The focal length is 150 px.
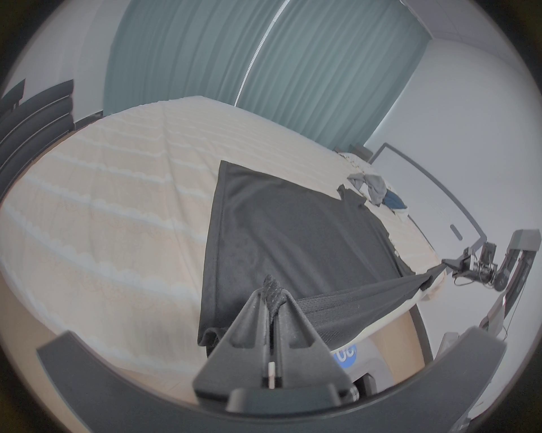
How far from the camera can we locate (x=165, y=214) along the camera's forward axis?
0.559 feet

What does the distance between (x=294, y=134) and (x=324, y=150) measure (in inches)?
12.13

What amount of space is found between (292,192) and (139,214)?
11.83 inches

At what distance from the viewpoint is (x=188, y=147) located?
310mm

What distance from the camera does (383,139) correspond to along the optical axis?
57.10 inches

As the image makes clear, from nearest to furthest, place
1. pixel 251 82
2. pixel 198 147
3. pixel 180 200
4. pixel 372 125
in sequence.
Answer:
pixel 180 200, pixel 198 147, pixel 251 82, pixel 372 125

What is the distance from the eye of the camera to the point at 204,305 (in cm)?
12.3

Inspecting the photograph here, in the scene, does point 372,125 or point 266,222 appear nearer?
point 266,222

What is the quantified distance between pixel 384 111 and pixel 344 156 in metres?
0.98

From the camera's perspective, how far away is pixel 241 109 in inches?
41.81

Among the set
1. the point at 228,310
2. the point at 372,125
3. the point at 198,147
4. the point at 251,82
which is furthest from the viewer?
the point at 372,125

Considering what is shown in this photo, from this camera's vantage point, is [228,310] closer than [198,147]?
Yes

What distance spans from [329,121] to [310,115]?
0.830 feet

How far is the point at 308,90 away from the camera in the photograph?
1.19 meters

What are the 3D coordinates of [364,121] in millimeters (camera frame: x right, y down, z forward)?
(1221, -1227, 1470)

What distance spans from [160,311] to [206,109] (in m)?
0.88

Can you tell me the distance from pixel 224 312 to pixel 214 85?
67.50 inches

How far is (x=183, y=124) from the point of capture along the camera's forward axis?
0.39 metres

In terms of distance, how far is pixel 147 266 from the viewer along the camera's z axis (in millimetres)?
121

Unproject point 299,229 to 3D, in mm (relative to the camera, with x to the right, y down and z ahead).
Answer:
(53, 24, 263)

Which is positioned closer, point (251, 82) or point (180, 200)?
point (180, 200)

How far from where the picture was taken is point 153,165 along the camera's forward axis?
0.22m

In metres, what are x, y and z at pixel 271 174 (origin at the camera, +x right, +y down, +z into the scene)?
(0.003, -0.112, 0.380)
